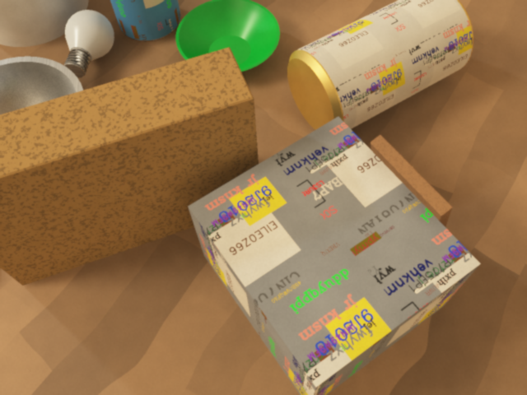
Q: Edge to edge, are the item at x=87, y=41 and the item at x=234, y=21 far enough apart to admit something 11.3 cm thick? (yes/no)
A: no
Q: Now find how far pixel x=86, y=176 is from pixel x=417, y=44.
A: ~23.1 cm
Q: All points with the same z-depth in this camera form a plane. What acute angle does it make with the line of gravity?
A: ~61°
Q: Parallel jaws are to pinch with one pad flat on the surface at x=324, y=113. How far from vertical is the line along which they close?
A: ~90°
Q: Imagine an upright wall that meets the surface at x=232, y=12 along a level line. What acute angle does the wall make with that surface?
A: ~49°
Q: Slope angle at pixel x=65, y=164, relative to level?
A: ~90°
